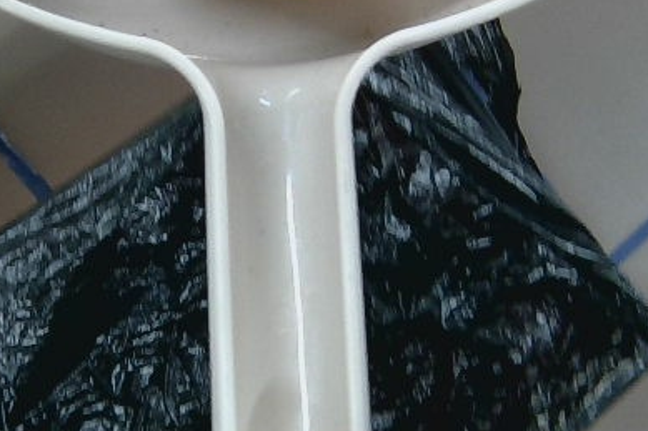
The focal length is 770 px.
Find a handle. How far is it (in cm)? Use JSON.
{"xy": [282, 203], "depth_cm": 16.2}
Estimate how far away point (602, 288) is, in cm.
35.4
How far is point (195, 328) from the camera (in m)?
0.32
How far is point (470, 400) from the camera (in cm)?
34.5
